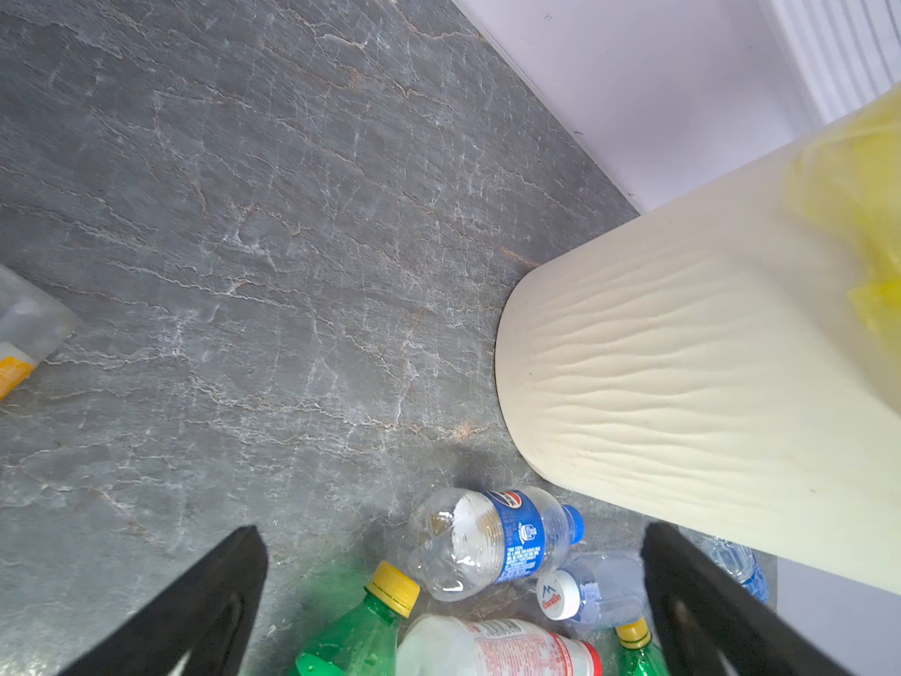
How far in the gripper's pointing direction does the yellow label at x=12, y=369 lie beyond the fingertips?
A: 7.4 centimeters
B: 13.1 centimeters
A
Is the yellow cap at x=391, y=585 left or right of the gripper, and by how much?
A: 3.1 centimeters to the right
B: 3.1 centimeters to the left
B
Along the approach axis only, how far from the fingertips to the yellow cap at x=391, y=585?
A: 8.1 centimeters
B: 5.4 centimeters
A
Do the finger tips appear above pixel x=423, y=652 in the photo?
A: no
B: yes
B
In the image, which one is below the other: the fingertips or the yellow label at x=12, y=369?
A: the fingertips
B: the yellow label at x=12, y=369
A
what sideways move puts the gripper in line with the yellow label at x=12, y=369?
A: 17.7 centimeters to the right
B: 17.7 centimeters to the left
B
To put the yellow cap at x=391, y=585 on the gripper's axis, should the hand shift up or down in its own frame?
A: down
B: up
A
